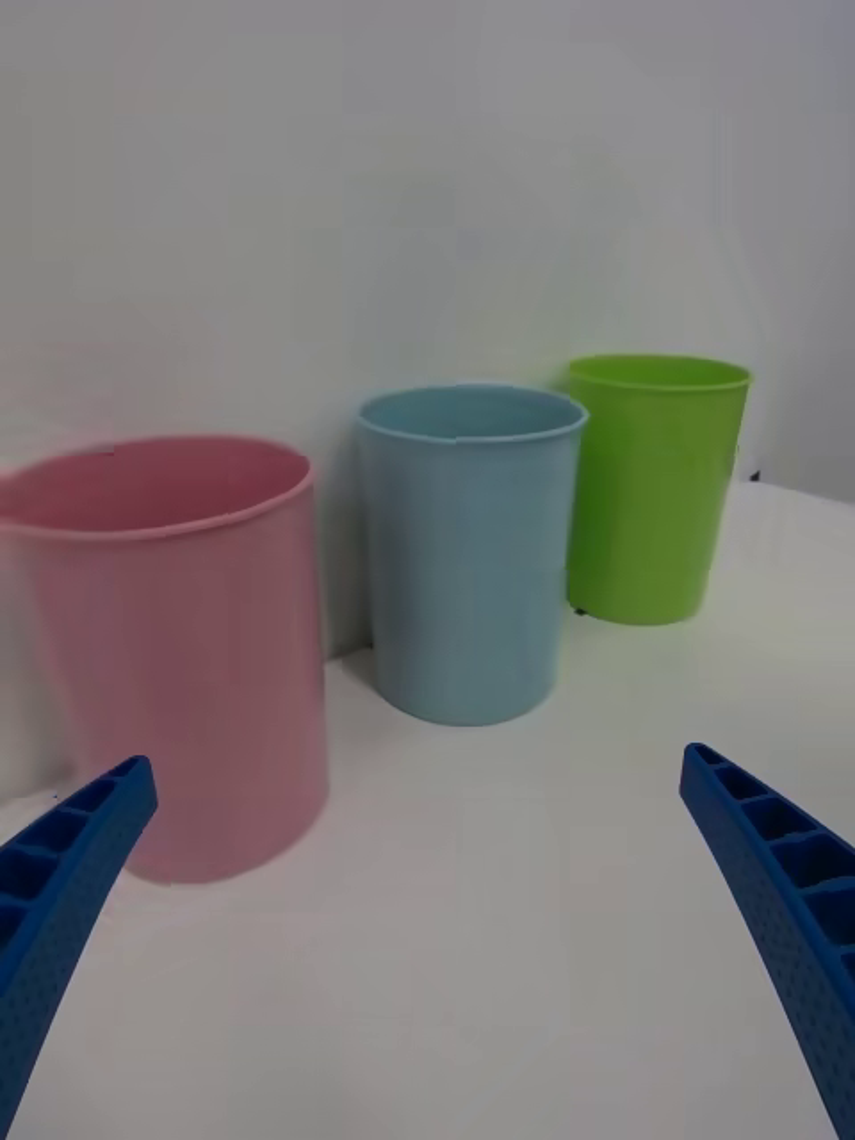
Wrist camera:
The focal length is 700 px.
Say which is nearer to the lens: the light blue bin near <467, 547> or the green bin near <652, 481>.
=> The light blue bin, it seems.
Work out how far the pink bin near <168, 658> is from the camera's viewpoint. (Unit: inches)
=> 13.3 in from the camera.
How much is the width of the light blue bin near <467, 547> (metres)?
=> About 0.148 m.
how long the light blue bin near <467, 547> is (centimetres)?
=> Around 27.1 cm, longest side.
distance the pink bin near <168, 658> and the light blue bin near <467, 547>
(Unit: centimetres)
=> ~20.7 cm
